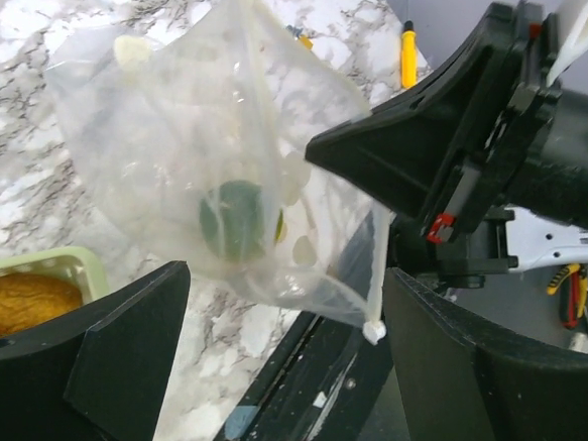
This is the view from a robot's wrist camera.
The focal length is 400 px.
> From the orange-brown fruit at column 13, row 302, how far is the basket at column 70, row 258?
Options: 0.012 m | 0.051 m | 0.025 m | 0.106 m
0.051 m
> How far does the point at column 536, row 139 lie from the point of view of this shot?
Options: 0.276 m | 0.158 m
0.158 m
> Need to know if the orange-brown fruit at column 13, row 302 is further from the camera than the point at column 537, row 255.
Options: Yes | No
No
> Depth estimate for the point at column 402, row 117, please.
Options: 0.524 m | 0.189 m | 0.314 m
0.189 m
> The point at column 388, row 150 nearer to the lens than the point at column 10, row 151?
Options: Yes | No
Yes
